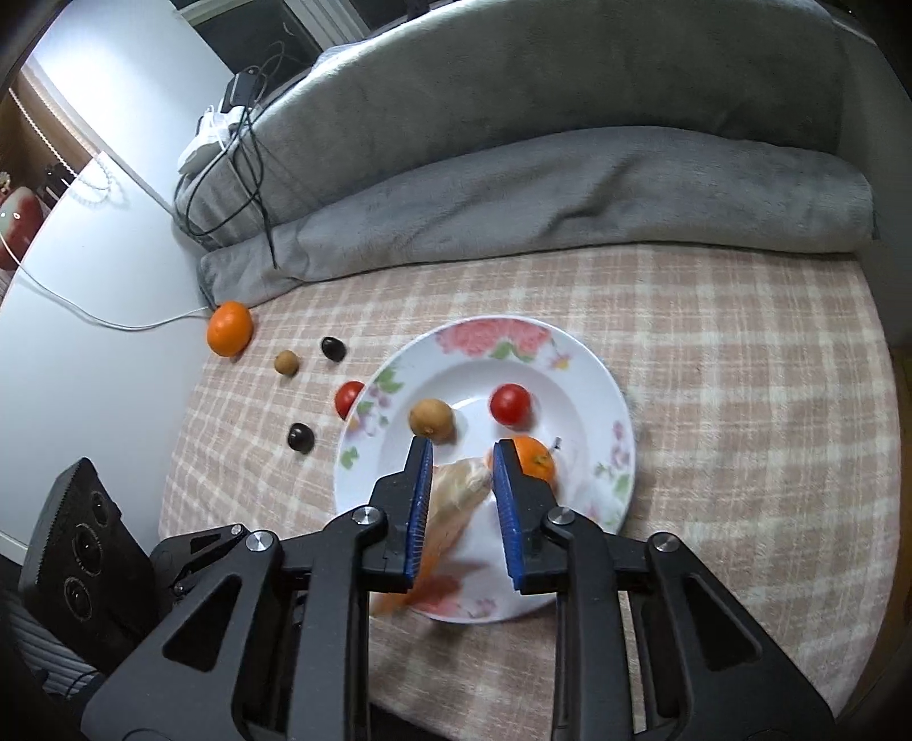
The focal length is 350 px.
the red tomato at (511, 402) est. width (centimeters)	2.3
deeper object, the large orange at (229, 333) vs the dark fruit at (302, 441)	large orange
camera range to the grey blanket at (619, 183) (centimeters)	20.5
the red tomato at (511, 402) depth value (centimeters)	19.2
